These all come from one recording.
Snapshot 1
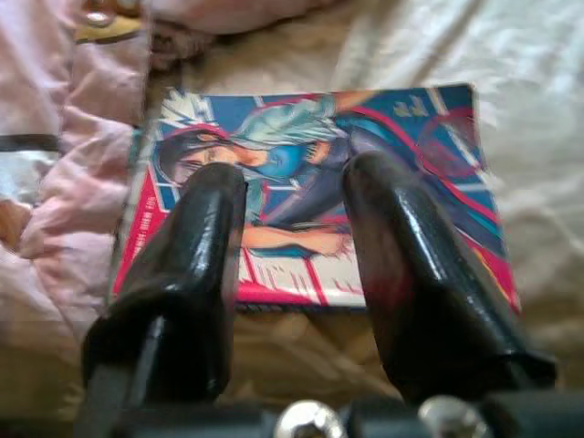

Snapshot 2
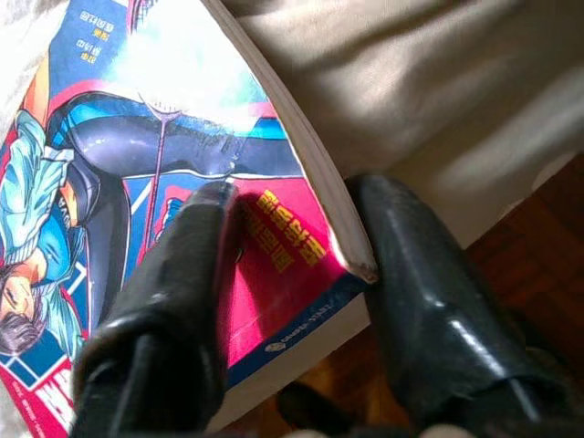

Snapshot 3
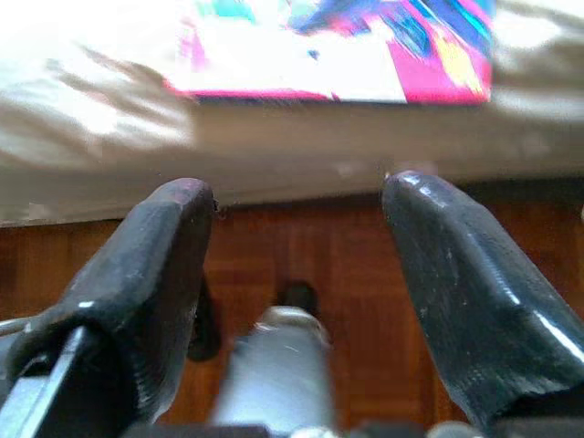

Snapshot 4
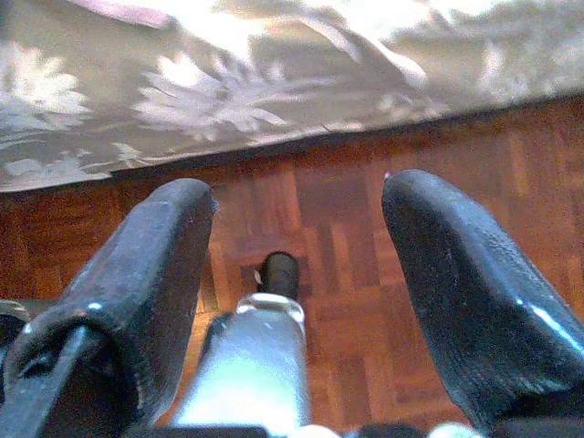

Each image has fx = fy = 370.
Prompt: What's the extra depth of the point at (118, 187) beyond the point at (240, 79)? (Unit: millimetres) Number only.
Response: 363

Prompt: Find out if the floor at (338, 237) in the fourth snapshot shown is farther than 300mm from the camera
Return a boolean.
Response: true

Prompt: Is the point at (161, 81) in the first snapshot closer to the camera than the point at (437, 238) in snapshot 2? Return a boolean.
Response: false

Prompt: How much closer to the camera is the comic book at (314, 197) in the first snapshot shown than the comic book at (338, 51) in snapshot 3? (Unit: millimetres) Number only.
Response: 41

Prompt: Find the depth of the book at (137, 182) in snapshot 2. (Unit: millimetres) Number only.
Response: 131

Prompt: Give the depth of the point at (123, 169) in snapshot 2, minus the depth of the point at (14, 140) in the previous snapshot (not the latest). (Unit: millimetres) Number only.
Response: -166

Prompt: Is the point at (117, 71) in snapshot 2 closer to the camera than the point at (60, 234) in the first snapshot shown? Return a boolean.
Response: true

